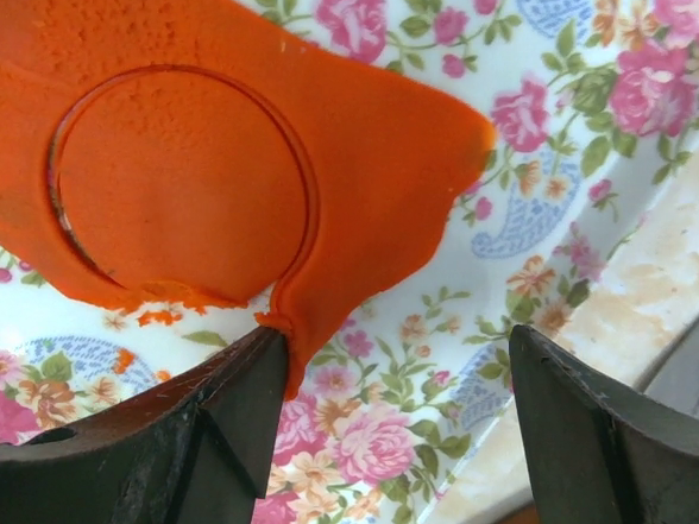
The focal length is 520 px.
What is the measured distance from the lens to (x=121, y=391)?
15.8 centimetres

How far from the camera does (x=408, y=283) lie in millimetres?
161

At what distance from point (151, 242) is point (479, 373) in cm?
11.1

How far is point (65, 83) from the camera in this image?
0.128 meters

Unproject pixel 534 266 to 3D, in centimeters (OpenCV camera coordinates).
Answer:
(6.1, 0.2, 16.3)

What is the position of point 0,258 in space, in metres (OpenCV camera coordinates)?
(-0.089, -0.001, 0.143)

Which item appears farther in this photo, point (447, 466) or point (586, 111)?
point (447, 466)

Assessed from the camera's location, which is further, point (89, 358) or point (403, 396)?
point (403, 396)

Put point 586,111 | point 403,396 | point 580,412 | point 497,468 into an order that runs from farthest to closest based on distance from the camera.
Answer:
point 497,468
point 403,396
point 586,111
point 580,412

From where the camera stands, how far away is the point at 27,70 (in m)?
0.126

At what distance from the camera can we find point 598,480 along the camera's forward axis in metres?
0.078

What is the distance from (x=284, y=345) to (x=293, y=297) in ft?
0.047

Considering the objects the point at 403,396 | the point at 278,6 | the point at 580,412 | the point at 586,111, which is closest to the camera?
the point at 580,412

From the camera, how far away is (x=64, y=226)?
14.1 centimetres

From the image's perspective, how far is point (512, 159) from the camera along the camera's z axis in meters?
0.150

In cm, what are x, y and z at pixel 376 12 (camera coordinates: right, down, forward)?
(0.7, -6.3, 12.8)

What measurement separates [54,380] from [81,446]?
0.333 feet

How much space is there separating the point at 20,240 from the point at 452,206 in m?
0.116

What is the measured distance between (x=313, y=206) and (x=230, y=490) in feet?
0.244

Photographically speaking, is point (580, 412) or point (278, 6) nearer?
point (580, 412)

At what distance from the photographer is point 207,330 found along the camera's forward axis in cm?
15.6

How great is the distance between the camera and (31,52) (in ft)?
0.410

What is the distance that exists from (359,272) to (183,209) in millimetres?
52
